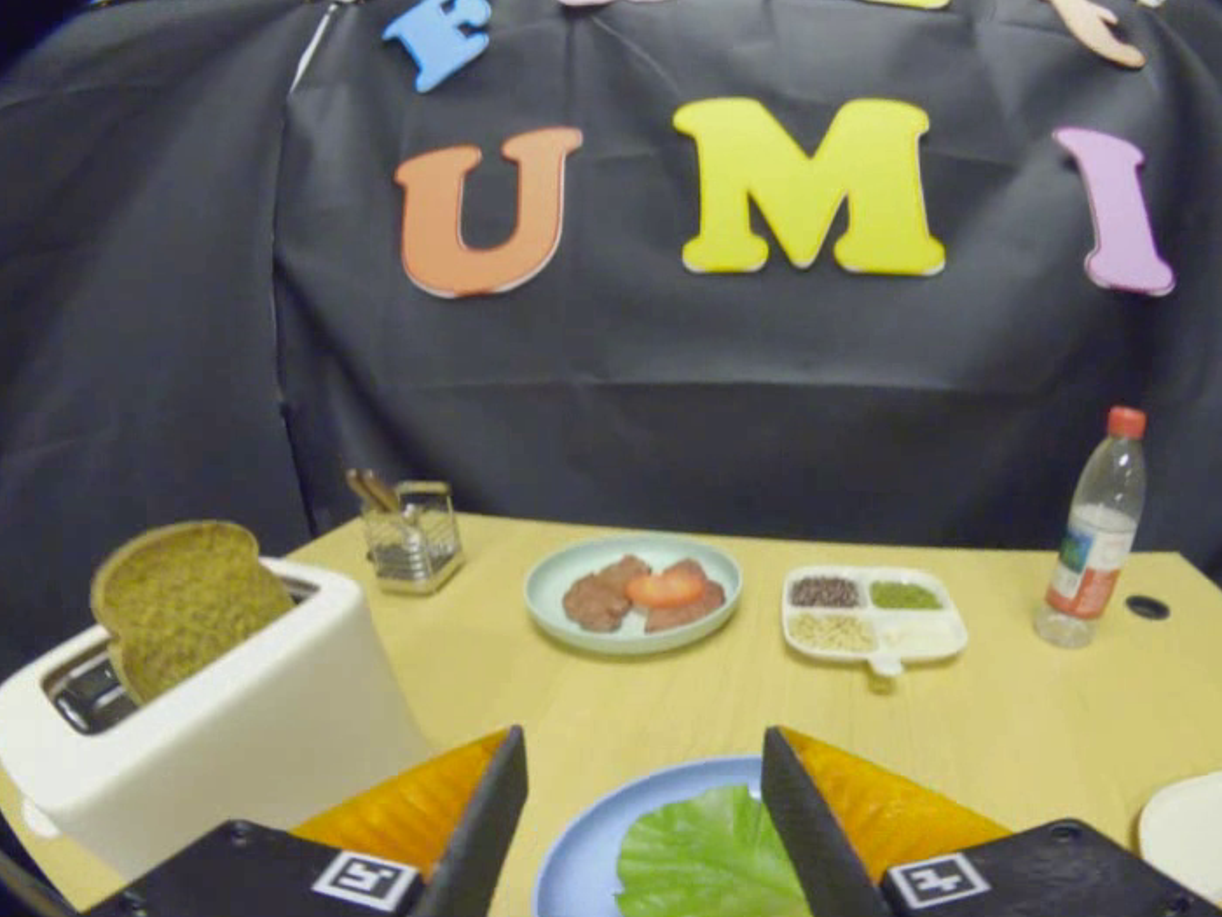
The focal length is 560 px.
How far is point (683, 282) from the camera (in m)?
0.715
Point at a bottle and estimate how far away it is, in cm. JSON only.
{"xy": [1111, 488], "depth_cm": 34.0}
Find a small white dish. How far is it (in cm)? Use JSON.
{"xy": [660, 549], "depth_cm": 60.9}
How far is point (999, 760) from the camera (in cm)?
27.3
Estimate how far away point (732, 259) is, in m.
0.693
